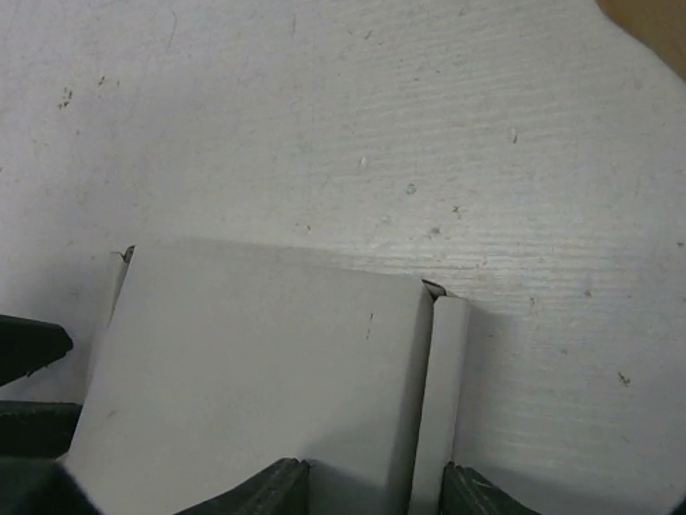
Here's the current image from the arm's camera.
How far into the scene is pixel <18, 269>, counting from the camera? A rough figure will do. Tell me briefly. Depth: 27 cm.
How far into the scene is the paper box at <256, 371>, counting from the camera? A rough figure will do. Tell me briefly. Depth: 16 cm.
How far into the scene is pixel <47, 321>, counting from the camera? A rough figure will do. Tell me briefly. Depth: 26 cm.
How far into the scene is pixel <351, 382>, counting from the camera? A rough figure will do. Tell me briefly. Depth: 15 cm.
